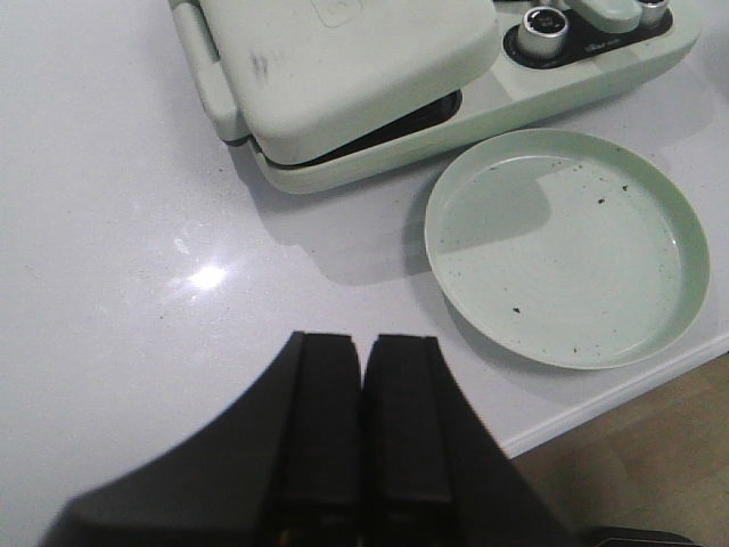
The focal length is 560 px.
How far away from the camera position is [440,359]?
0.10 meters

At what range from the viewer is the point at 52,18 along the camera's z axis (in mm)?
526

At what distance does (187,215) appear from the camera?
411 mm

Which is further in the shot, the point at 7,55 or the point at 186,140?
the point at 7,55

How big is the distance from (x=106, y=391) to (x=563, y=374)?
0.930ft

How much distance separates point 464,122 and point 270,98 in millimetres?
132

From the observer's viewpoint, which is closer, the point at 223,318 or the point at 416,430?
the point at 416,430

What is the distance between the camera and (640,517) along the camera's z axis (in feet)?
3.36

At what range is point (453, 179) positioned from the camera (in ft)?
1.33

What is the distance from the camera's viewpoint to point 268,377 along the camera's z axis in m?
0.09

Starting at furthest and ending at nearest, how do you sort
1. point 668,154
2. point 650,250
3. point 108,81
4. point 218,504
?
point 108,81, point 668,154, point 650,250, point 218,504

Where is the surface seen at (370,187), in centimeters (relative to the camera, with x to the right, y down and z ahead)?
(0.4, -4.6, 42.3)

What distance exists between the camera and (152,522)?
0.06 m

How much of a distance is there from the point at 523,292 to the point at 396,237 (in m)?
0.10

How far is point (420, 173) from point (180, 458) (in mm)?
371

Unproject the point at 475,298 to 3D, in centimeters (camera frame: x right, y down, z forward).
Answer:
(7.3, 3.3, 37.0)

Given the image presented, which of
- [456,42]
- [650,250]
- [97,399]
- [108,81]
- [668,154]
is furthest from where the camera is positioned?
[108,81]

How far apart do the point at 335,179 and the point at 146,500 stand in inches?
12.63

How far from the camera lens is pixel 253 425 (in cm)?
8.1

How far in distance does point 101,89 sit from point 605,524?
1.06m

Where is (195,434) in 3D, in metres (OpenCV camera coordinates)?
(-0.024, 0.026, 0.078)

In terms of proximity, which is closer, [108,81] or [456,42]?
[456,42]

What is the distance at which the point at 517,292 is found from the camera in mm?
372
